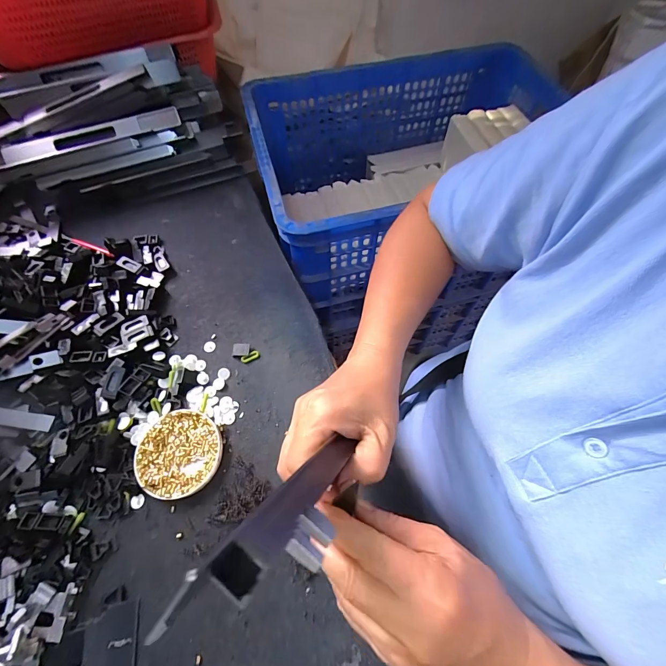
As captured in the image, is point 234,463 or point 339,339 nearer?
point 234,463

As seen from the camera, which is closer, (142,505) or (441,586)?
(441,586)

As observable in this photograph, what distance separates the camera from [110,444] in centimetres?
31.2

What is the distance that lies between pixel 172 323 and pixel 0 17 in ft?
1.406

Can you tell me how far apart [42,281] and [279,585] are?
1.280 ft

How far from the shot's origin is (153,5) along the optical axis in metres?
0.477

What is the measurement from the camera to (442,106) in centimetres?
67.0

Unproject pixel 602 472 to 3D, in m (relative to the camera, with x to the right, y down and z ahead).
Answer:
(0.148, 0.077, 0.188)

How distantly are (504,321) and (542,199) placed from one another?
8.6cm

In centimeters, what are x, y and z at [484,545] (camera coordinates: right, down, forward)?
(12.9, 18.1, 29.1)

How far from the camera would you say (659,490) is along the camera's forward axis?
0.166 m

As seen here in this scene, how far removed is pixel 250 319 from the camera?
38.5 cm

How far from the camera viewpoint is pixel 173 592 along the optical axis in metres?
0.273

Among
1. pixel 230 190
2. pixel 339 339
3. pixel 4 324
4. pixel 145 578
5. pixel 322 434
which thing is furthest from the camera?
pixel 339 339

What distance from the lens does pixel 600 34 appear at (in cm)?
104.1

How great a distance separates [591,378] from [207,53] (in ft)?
2.282

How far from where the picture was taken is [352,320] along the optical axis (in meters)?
0.624

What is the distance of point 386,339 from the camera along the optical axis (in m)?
0.266

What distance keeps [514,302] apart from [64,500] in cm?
41.0

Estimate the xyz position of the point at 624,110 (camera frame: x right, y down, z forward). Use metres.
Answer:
(0.152, -0.116, 0.177)

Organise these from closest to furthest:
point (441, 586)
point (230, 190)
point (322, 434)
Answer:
point (441, 586)
point (322, 434)
point (230, 190)

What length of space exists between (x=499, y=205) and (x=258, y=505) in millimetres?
311

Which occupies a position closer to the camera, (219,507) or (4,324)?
(219,507)
